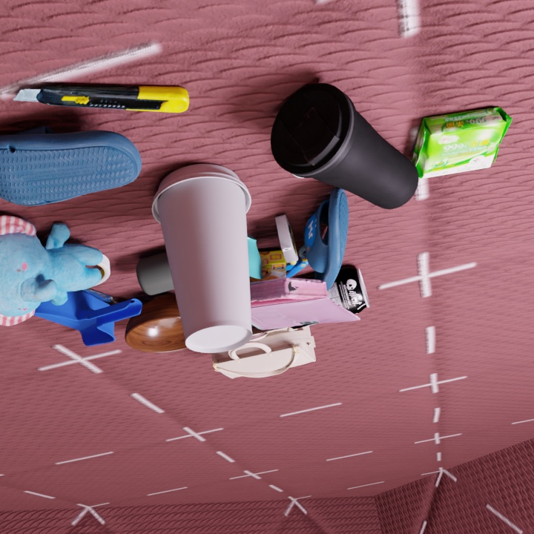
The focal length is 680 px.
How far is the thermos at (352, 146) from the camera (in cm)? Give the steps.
Opposite edges: (273, 124), (419, 179)
True size parallel to the image plane ≈ 18.9 cm
Size in the image = sqrt((419 - 273)^2 + (179 - 124)^2) = 156 px
Distance = focal length * true size / size in the image = 680 * 18.9 / 156 = 82.4 cm
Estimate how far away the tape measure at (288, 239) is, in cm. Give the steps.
Opposite edges: (279, 215), (293, 264)
True size parallel to the image plane ≈ 7.6 cm
Size in the image = sqrt((293 - 279)^2 + (264 - 215)^2) = 51 px
Distance = focal length * true size / size in the image = 680 * 7.6 / 51 = 101.3 cm
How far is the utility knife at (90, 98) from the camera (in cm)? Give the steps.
Opposite edges: (15, 94), (189, 100)
True size parallel to the image plane ≈ 18.7 cm
Size in the image = sqrt((189 - 15)^2 + (100 - 94)^2) = 174 px
Distance = focal length * true size / size in the image = 680 * 18.7 / 174 = 73.1 cm
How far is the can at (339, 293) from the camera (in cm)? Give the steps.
Opposite edges: (306, 272), (363, 310)
True size parallel to the image plane ≈ 11.9 cm
Size in the image = sqrt((363 - 306)^2 + (310 - 272)^2) = 69 px
Distance = focal length * true size / size in the image = 680 * 11.9 / 69 = 117.3 cm
